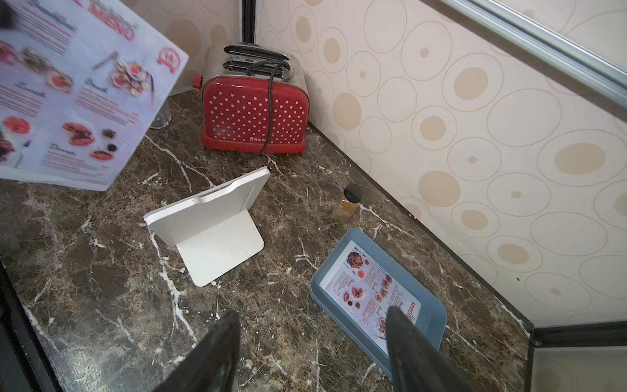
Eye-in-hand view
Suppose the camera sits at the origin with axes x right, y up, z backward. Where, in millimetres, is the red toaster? [-164, 216, -458]
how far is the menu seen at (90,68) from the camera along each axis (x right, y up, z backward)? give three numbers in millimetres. [-215, 114, -212]
